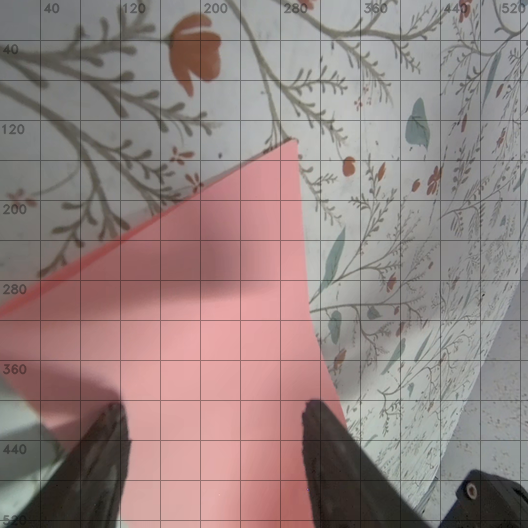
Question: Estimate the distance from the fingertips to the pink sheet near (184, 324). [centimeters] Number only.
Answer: 2.8

